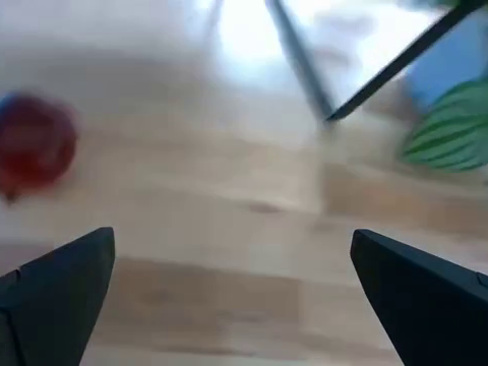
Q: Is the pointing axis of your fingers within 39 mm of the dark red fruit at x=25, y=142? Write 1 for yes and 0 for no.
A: 0
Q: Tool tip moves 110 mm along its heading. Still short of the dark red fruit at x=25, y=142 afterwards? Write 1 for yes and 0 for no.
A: 0
